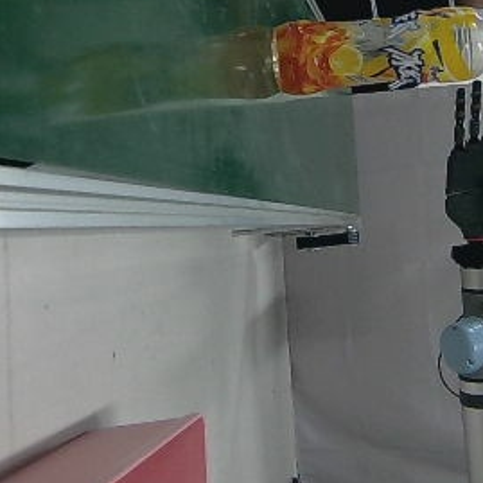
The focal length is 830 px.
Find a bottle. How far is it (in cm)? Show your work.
Location: (412, 56)
Endpoints: (395, 18), (401, 86)
Apparent size = √((401 − 395)² + (86 − 18)²) = 68 px
Real size ≈ 6.3 cm
Distance = focal length × real size / apparent size = 830 × 6.3 / 68 = 76.9 cm
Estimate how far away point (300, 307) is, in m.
1.792
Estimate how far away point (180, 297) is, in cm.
106.3
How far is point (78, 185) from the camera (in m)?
0.292
